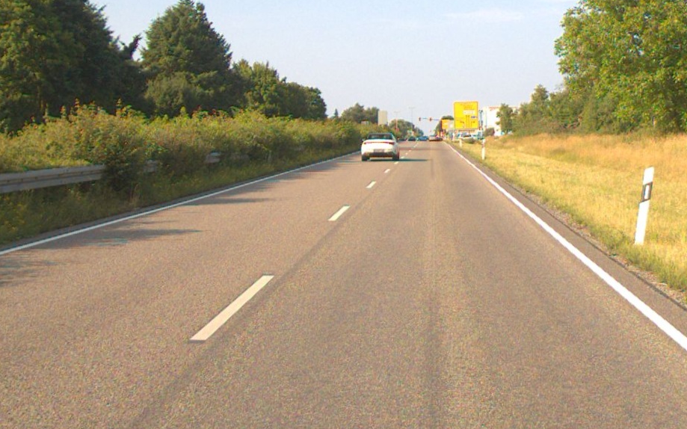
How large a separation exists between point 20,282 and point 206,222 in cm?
808

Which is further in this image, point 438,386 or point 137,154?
point 137,154

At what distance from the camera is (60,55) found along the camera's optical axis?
78.4 m

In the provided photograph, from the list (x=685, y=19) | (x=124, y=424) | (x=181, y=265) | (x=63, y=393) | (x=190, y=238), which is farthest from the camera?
(x=685, y=19)

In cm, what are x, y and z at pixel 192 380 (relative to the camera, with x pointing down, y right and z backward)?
(96, -92, -762)

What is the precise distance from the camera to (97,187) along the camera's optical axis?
23.9m

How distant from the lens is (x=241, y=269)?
13.5 m

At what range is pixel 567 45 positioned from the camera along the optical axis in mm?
60571

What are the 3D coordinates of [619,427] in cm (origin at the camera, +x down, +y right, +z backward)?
(108, 145, -635)

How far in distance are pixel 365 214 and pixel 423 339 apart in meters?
13.2

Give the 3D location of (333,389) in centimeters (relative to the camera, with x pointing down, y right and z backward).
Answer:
(99, -5, -731)

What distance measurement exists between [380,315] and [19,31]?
70.2 m

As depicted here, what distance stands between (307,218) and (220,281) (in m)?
8.91

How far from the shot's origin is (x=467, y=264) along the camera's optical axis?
14094 millimetres

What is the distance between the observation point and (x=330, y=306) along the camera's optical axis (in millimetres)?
10751

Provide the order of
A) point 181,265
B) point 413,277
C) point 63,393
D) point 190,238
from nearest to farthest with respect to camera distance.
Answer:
point 63,393 → point 413,277 → point 181,265 → point 190,238

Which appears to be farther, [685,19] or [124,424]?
[685,19]

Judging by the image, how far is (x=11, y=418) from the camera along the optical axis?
21.9 feet

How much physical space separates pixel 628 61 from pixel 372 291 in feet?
177

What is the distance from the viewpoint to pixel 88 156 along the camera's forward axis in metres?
24.6

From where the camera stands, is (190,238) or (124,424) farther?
(190,238)

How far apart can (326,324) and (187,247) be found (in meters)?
6.76

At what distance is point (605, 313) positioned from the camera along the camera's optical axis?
1016 centimetres
